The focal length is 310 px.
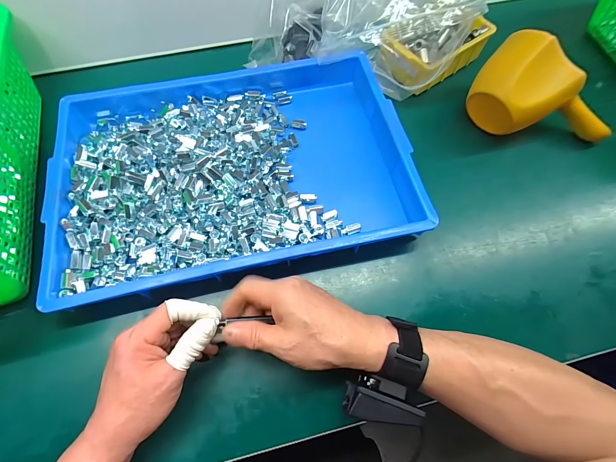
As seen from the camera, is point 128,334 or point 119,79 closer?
point 128,334

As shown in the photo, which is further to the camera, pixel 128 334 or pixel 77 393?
pixel 77 393

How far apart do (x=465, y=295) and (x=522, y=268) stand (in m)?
0.078

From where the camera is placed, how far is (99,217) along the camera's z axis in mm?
361

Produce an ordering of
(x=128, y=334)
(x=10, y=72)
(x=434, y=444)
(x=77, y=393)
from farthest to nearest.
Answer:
(x=434, y=444), (x=10, y=72), (x=77, y=393), (x=128, y=334)

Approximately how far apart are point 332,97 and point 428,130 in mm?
153

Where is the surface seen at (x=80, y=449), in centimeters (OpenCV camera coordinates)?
(-18.1, 17.4, 24.1)

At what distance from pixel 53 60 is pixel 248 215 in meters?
0.409

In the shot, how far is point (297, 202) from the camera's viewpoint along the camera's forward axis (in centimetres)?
38.3

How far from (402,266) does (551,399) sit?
0.172 metres

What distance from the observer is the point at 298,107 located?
454 millimetres

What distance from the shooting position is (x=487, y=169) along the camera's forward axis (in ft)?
1.393

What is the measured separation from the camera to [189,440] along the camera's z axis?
11.63 inches

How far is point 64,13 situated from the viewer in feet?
1.403

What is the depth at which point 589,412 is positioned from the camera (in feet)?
0.786

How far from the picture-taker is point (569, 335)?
343mm

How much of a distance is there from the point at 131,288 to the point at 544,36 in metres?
0.544

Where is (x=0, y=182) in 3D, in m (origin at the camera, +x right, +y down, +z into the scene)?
(-0.326, -0.052, 0.322)

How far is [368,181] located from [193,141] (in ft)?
0.757

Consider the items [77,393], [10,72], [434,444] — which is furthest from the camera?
[434,444]

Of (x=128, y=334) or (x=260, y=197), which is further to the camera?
(x=260, y=197)

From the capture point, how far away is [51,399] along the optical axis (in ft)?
1.030

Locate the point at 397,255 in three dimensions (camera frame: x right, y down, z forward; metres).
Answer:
(0.109, 0.029, 0.374)
